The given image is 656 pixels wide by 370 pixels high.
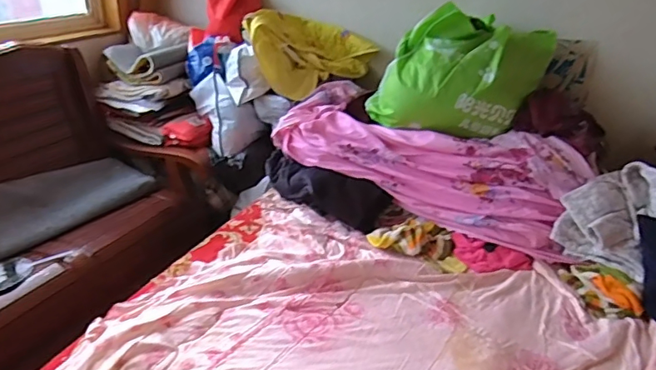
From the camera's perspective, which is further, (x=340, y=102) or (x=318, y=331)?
(x=340, y=102)

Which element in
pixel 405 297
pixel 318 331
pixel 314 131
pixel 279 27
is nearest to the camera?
pixel 318 331

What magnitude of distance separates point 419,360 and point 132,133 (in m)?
1.401

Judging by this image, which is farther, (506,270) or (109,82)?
(109,82)

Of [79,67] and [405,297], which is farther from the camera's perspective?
[79,67]

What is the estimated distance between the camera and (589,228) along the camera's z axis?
1.445 metres

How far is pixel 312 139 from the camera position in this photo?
168.1 centimetres

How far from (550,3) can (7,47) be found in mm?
1920

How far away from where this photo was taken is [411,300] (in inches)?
53.69

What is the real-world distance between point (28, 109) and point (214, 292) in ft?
3.581

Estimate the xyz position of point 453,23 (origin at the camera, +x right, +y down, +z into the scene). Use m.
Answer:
(0.391, -0.503, 1.586)

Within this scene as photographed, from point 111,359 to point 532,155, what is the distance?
1.281m

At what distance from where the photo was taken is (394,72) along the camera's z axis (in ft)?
5.430

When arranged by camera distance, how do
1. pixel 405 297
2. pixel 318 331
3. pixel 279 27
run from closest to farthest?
1. pixel 318 331
2. pixel 405 297
3. pixel 279 27

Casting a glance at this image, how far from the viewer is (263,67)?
181.3 centimetres

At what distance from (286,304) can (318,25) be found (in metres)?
1.206

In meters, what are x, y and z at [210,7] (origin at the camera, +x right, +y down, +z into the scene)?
(-0.470, -0.706, 2.029)

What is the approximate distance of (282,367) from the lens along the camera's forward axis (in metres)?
1.140

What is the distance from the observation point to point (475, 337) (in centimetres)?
125.3

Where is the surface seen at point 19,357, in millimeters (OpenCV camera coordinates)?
(-816, 455, 1345)

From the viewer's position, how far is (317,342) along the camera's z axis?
121.3 cm

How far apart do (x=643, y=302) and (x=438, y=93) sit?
32.08 inches

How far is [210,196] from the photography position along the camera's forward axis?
80.53 inches
